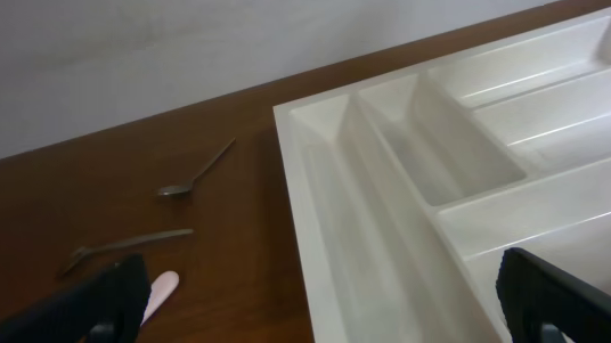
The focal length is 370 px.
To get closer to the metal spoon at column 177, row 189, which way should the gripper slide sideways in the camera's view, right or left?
Left
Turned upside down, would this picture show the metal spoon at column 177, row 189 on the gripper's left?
No
